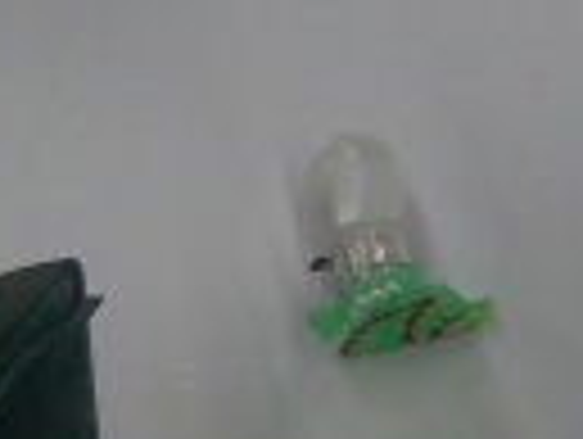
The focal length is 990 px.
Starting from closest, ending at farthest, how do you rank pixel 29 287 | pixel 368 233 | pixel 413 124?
pixel 29 287 < pixel 368 233 < pixel 413 124

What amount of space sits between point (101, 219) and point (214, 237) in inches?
0.71

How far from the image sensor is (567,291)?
152 millimetres

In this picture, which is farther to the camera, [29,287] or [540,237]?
[540,237]

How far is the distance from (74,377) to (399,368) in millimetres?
67

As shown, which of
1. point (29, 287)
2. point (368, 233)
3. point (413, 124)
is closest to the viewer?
point (29, 287)

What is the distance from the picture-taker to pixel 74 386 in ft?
0.299

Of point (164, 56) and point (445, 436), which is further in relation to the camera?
point (164, 56)

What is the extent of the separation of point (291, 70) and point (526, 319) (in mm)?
59

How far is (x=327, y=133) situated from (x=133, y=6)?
43mm

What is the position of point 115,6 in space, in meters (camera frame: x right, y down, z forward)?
(-0.030, -0.037, 0.178)

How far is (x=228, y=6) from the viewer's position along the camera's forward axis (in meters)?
0.178

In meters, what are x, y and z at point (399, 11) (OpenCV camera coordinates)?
(0.020, -0.037, 0.177)

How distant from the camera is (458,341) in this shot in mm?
148

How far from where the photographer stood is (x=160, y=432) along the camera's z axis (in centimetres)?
14.3

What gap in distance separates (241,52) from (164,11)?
0.016 metres

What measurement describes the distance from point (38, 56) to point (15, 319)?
97mm

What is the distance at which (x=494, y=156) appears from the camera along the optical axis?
0.163 metres

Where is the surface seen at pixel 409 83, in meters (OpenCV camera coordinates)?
(0.021, -0.023, 0.170)

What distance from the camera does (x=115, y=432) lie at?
0.469 ft

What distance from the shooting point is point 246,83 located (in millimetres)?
170

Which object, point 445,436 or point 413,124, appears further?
point 413,124

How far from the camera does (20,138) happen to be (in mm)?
165
